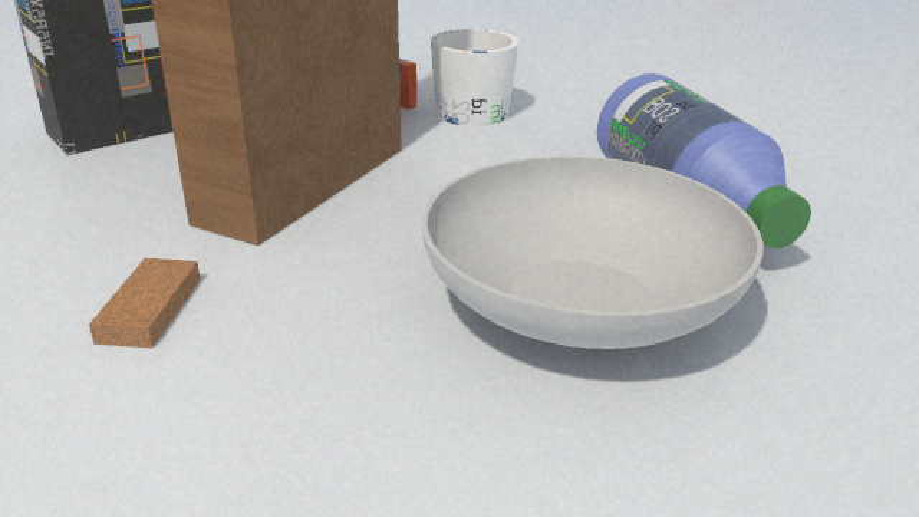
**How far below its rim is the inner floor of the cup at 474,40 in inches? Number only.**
2.1

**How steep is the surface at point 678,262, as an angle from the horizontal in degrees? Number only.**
32

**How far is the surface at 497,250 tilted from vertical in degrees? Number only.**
59

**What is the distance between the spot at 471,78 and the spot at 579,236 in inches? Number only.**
7.7

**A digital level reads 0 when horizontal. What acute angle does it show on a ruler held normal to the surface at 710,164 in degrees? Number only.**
32

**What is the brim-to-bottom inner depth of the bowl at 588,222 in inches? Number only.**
1.6

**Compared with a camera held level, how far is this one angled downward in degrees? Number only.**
30

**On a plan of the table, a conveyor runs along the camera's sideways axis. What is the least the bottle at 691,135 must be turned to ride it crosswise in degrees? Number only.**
19

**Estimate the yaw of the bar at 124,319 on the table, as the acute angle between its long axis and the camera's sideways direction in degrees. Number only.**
84

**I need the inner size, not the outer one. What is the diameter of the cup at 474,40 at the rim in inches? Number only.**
2.2

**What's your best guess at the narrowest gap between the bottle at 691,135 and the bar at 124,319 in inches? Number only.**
10.0

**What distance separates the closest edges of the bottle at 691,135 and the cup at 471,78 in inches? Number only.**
4.0

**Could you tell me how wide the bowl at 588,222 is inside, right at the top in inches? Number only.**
6.0

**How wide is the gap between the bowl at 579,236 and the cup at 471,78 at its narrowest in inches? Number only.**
6.3

